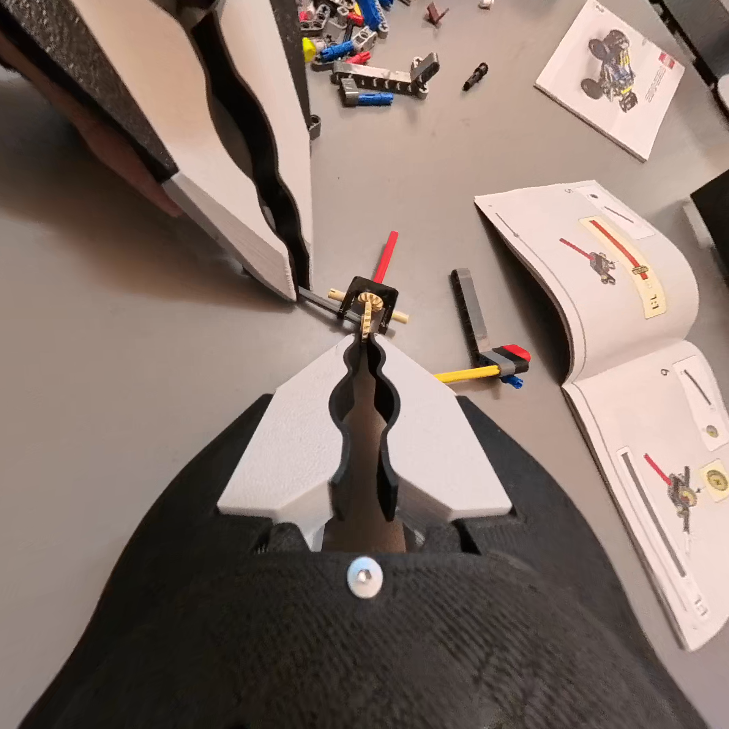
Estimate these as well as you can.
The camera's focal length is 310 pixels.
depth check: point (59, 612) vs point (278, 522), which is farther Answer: point (59, 612)
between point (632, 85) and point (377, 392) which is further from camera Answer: point (632, 85)
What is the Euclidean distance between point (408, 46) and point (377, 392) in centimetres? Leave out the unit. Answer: 25.7
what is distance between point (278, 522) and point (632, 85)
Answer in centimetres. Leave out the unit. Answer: 40.2
